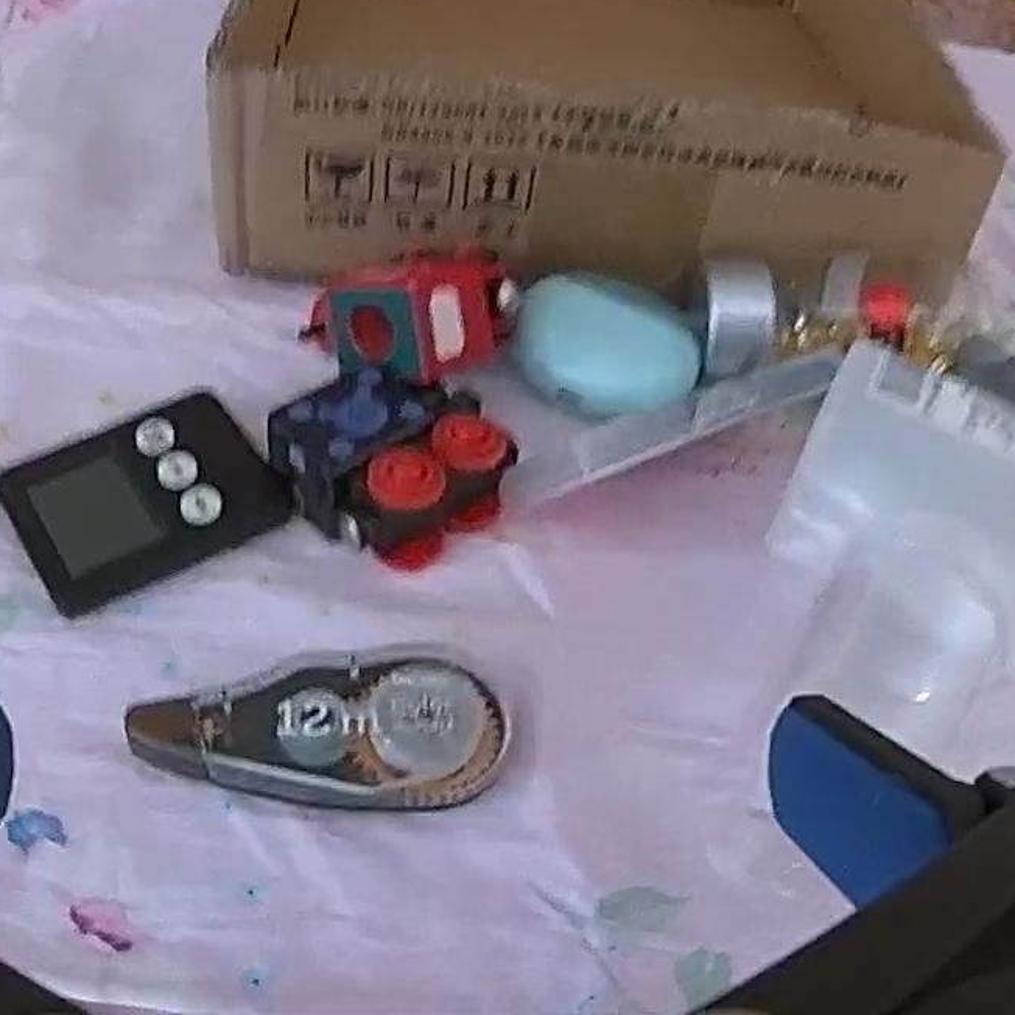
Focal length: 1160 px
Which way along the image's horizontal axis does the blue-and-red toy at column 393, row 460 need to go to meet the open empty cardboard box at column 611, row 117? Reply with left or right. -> right
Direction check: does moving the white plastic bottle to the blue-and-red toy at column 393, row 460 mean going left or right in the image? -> left
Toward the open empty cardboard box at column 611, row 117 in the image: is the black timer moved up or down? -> up
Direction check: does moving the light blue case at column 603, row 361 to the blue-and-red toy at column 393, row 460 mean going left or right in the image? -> left
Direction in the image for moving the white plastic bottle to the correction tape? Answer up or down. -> down
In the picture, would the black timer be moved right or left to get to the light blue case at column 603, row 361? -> right
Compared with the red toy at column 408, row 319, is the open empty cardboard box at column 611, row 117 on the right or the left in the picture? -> right
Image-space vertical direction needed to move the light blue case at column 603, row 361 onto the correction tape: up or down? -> down
